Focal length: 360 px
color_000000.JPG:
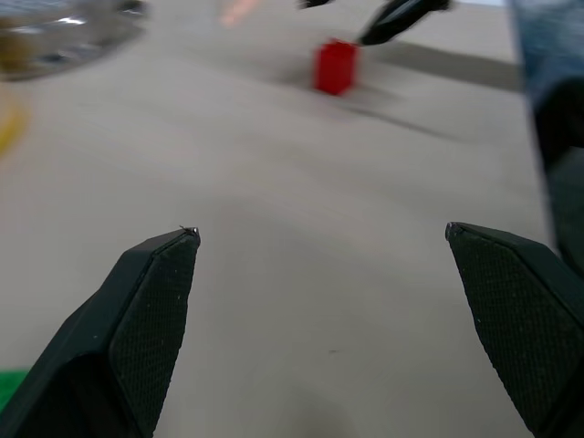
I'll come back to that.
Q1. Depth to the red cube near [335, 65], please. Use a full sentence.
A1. The range from the camera to the red cube near [335, 65] is 30.7 centimeters.

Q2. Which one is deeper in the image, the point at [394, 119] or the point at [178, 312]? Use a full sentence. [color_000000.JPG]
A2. Of the point at [178, 312] and the point at [394, 119], the one farther from the camera is the point at [394, 119].

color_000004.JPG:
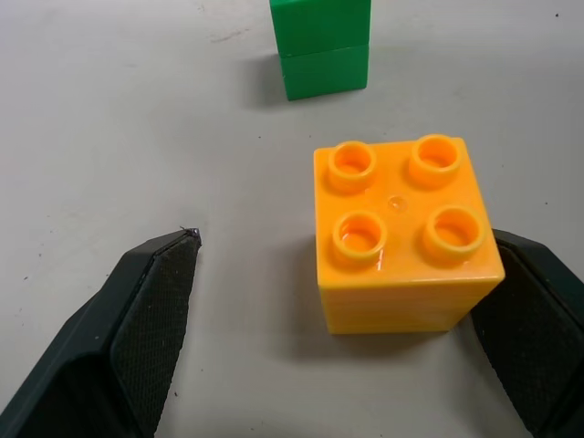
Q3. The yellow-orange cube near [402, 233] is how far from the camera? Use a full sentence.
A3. The yellow-orange cube near [402, 233] has a depth from the camera of 7.1 centimeters.

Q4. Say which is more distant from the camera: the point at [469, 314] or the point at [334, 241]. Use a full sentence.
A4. Out of the point at [469, 314] and the point at [334, 241], the one further from the camera is the point at [469, 314].

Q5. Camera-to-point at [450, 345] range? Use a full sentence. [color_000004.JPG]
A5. In camera coordinates, the point at [450, 345] has a depth of 8.7 centimeters.

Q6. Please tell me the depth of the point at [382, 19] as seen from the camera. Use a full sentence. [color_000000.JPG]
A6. The z-distance from the camera to the point at [382, 19] is 28.7 centimeters.

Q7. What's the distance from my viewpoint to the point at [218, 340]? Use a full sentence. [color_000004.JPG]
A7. In camera coordinates, the point at [218, 340] has a depth of 9.2 centimeters.

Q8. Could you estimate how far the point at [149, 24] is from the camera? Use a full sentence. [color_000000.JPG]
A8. The camera's distance to the point at [149, 24] comes out to 44.7 centimeters.

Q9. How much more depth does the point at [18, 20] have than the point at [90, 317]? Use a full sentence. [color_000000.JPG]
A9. Subtracting the depth of the point at [90, 317] from that of the point at [18, 20] gives 26.0 centimeters.

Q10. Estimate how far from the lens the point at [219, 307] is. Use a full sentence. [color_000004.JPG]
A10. Seen from the camera, the point at [219, 307] lies at a depth of 9.6 centimeters.

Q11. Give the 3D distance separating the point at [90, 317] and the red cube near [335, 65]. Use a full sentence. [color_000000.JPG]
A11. The direct distance between the point at [90, 317] and the red cube near [335, 65] works out to 29.7 centimeters.

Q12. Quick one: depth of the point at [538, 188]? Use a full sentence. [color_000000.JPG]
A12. The camera is separated from the point at [538, 188] by 25.2 centimeters.

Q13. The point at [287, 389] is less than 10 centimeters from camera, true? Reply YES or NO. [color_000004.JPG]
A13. YES

